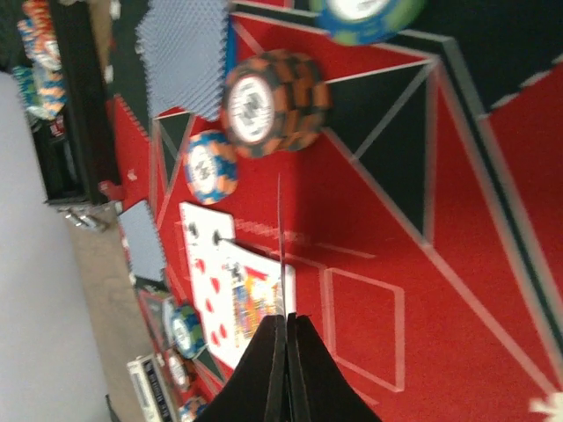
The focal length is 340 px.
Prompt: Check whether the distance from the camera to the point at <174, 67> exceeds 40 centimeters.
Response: no

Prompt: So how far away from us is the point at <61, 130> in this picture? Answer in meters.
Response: 0.432 meters

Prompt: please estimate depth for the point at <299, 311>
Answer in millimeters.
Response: 173 millimeters

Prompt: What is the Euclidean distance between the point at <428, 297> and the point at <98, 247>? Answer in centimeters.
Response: 48.5 centimeters

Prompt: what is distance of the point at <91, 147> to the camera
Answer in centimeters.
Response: 31.8 centimeters

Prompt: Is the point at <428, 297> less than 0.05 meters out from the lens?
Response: no

